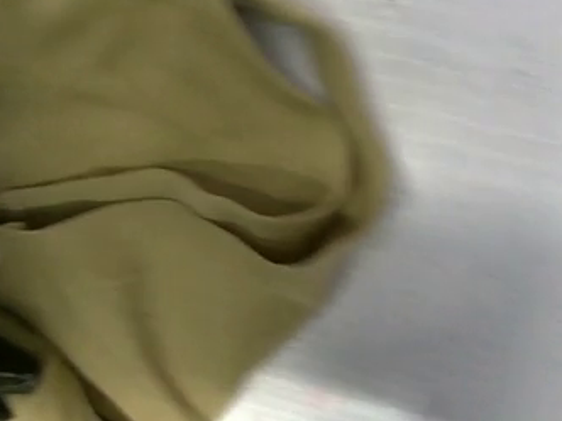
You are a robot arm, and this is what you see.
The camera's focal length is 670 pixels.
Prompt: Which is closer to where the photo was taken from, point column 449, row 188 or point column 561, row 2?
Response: point column 561, row 2

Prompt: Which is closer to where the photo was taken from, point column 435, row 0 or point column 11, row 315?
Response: point column 435, row 0

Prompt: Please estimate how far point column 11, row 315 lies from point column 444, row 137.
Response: ~11.2 cm

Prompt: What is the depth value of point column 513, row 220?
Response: ~13.5 cm

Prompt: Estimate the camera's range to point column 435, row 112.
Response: ~13.2 cm

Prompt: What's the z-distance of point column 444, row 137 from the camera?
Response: ~13.3 cm

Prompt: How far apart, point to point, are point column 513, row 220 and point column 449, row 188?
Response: ~1.5 cm

